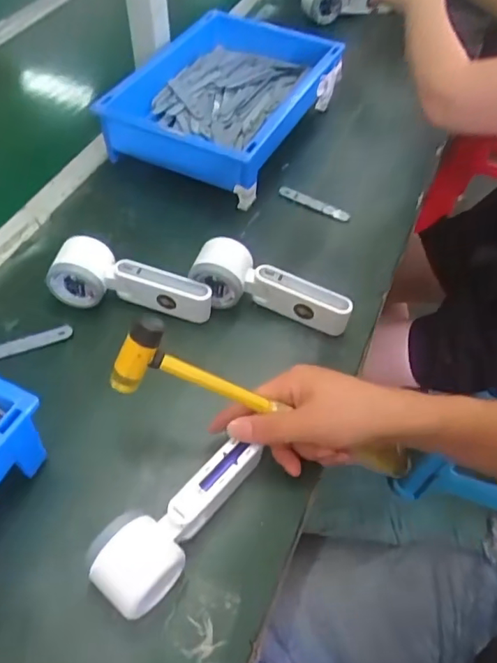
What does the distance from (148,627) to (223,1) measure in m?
2.677

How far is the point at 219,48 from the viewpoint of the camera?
83.3 centimetres

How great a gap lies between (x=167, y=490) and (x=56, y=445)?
10.6cm

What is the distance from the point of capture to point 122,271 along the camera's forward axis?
55.5 cm

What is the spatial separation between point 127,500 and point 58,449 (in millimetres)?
76

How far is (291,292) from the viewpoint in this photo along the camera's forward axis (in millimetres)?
552

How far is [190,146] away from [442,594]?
0.530 metres

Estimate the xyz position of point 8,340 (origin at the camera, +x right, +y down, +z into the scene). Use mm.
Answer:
(-245, 9, 552)

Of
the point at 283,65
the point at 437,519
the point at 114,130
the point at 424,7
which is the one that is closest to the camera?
the point at 114,130

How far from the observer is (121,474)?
470 millimetres

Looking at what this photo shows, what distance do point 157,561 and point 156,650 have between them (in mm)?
66

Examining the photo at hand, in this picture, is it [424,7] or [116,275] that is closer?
[116,275]

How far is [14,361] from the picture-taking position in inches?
20.92

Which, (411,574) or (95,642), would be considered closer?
(95,642)

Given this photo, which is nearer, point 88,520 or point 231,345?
point 88,520

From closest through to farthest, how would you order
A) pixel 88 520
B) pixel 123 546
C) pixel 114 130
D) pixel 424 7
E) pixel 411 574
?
pixel 123 546 → pixel 88 520 → pixel 411 574 → pixel 114 130 → pixel 424 7

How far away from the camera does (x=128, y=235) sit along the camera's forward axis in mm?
675

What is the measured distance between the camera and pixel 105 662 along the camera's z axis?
38.4 centimetres

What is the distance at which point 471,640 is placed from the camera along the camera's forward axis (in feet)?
1.575

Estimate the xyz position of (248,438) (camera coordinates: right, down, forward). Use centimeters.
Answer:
(0.0, 8.6, 44.0)

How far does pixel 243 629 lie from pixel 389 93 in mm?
850

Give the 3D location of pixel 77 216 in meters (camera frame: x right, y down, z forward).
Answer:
(-0.208, -0.140, 0.662)

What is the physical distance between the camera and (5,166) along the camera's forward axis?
5.143ft
